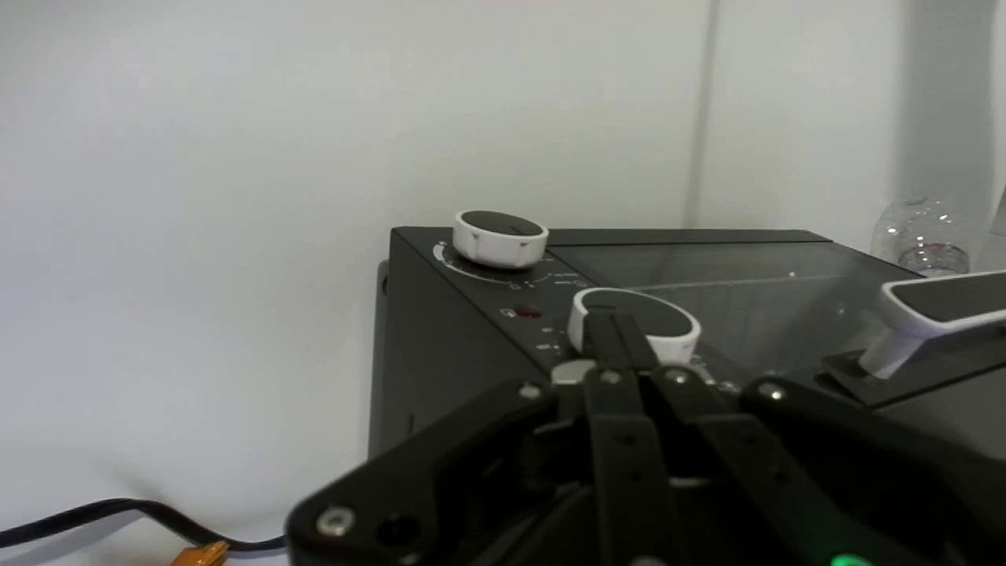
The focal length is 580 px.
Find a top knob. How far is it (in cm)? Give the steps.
Position in the image: (501, 240)
Edge pixels: (452, 231), (545, 249)
Size in pixels = sqrt((545 - 452)^2 + (249 - 231)^2) = 95 px
Physical size: about 4.0 cm
Depth = focal length * physical size / size in pixels = 580 * 4.0 / 95 = 24.4 cm
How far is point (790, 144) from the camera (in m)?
0.44
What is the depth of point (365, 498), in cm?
9.0
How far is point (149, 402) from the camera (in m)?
0.26
